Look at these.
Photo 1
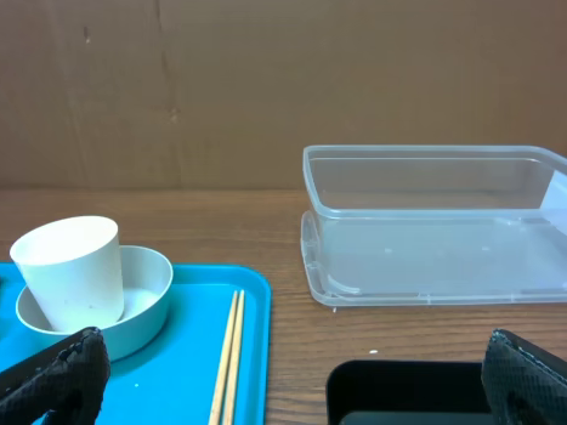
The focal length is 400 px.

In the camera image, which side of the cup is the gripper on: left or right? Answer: right
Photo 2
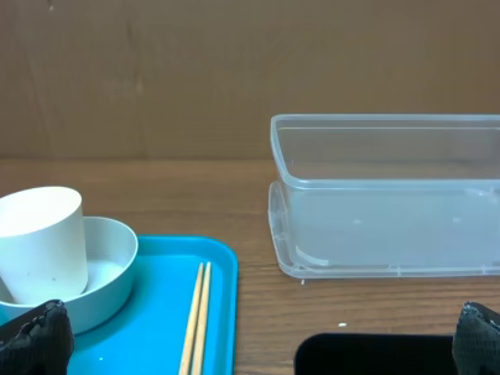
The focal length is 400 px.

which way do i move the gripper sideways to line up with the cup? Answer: left
